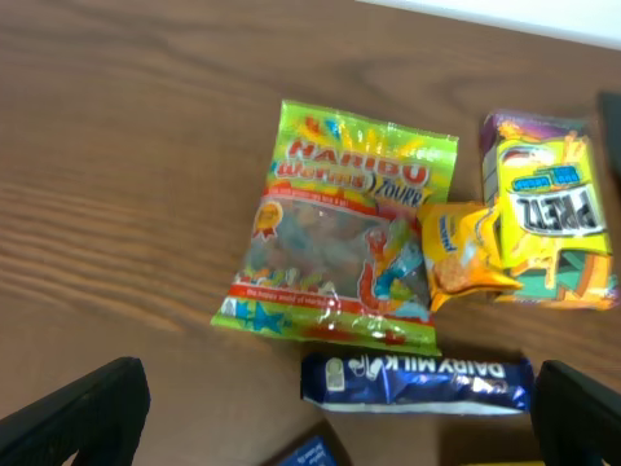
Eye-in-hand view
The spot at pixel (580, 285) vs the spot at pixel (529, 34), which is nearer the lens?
I'd say the spot at pixel (580, 285).
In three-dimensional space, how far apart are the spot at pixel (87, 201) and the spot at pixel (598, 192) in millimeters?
Roughly 385 mm in a straight line.
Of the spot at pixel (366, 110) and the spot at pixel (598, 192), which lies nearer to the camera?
Going with the spot at pixel (598, 192).
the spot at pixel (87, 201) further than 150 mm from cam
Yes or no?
Yes
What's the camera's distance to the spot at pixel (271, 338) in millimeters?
It's about 285 mm away.
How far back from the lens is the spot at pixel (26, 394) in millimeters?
274 mm.
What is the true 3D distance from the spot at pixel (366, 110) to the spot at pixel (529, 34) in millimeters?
Somewhere around 196 mm.
